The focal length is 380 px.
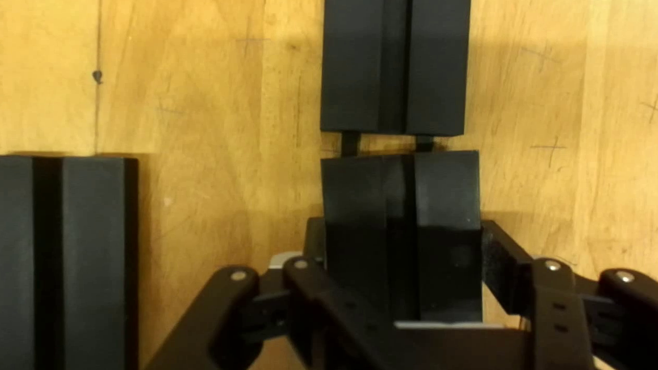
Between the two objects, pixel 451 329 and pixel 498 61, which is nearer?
pixel 451 329

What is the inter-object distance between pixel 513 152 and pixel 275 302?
0.444ft

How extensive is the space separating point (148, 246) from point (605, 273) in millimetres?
182

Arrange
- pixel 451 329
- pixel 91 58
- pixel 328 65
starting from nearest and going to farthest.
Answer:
pixel 451 329
pixel 328 65
pixel 91 58

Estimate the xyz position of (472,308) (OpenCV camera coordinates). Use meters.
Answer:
(0.058, 0.049, 0.153)

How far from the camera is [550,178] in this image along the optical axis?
0.184 meters

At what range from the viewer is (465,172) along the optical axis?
151 mm

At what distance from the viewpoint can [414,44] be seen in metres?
0.156

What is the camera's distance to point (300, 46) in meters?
0.180

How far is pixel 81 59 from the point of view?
178 millimetres

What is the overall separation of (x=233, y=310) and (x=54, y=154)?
140 mm

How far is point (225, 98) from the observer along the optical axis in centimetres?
18.0

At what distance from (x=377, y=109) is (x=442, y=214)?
5.0 centimetres

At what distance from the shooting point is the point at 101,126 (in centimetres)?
17.9

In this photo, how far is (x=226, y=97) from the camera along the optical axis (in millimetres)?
180

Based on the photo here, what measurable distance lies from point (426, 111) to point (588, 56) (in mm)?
92

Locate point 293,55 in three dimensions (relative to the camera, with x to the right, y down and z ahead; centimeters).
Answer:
(-1.6, -6.1, 18.0)

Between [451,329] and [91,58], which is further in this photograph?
[91,58]

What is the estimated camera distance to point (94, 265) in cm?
16.7

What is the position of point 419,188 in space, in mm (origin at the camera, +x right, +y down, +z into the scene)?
(36, 1, 152)

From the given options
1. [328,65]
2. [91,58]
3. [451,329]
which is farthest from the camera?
[91,58]

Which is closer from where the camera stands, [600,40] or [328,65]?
[328,65]

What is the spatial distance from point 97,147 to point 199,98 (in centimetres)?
5.3
